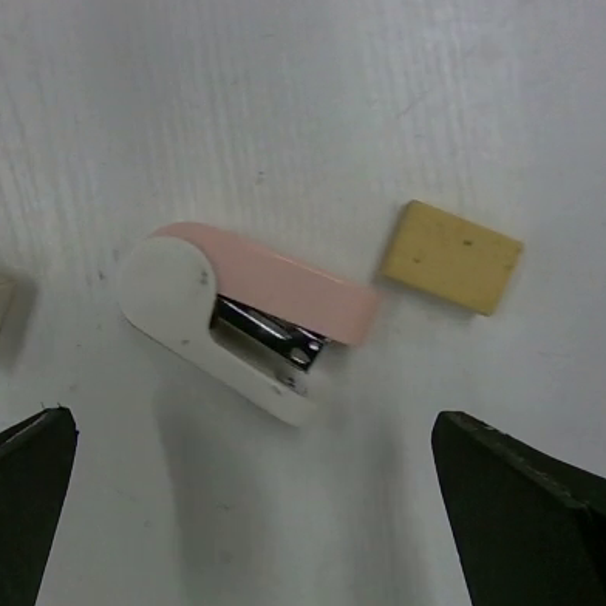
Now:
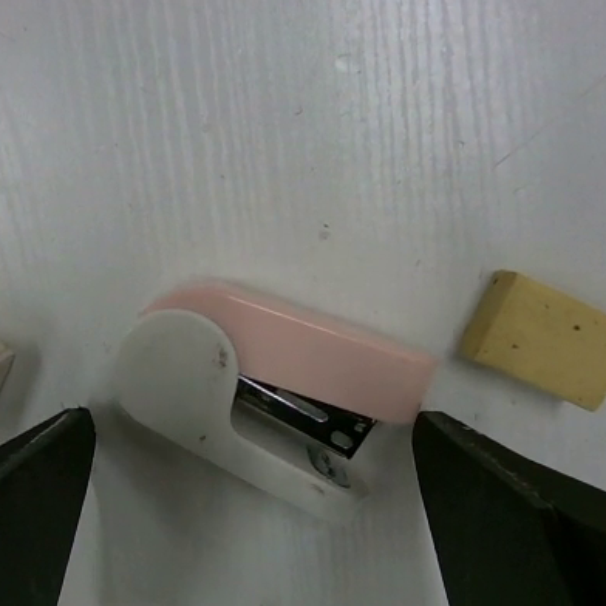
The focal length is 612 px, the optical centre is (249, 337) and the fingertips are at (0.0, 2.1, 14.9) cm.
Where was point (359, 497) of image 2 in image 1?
[313, 402]
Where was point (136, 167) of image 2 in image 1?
[109, 136]
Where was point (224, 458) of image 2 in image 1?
[202, 359]
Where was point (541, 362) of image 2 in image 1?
[440, 274]
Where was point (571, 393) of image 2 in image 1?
[467, 299]
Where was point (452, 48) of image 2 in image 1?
[357, 23]
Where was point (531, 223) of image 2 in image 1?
[429, 162]
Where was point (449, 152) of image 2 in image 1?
[360, 108]
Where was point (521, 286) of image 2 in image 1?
[419, 211]
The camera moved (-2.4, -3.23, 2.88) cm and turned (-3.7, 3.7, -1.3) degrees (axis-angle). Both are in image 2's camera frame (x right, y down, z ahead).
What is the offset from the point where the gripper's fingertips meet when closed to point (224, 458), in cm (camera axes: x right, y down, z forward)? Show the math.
Match in image 1: (202, 359)
Lens distortion: small
Without the rotation = (202, 359) rotated by (3.7, -3.7, 1.3) degrees = (162, 318)
Parallax in y = 318 - 458 = -140 px
Pixels from centre = 318 - 337 = -19 px
Depth = (focal length · move down - pixels from centre · move ahead) / parallax = (612 · (-3.23) - (-19) · 2.88) / (-140) = (-1976.76 - (-54.72)) / (-140) = -1922.04 / (-140) = 13.7 cm
Right of the camera = (x - centre x) · depth / focal length = (224 - 249) · 13.7 / 612 = -0.6 cm
Down from the camera = (y - centre y) · depth / focal length = (458 - 337) · 13.7 / 612 = 2.7 cm
From the fingertips = (right, down, depth) - fingertips = (-0.6, 2.7, 13.7) - (0.0, 2.1, 14.9) = (-0.6, 0.6, -1.2) cm
Is that point where the fingertips would close? yes
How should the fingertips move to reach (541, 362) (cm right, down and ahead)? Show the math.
Match in image 1: (440, 274)
Lens distortion: small
Without the rotation = (440, 274) rotated by (3.7, -3.7, 1.3) degrees = (401, 239)
Parallax in x = 401 - 541 = -140 px
Pixels from centre = 401 - 249 = 152 px
Depth = (focal length · move right - pixels from centre · move ahead) / parallax = (612 · (-2.4) - 152 · 2.88) / (-140) = (-1468.8 - 437.76) / (-140) = -1906.56 / (-140) = 13.6 cm
Right of the camera = (x - centre x) · depth / focal length = (541 - 249) · 13.6 / 612 = 6.5 cm
Down from the camera = (y - centre y) · depth / focal length = (362 - 337) · 13.6 / 612 = 0.6 cm
From the fingertips = (right, down, depth) - fingertips = (6.5, 0.6, 13.6) - (0.0, 2.1, 14.9) = (6.5, -1.5, -1.3) cm
Is that point where the fingertips would close? no
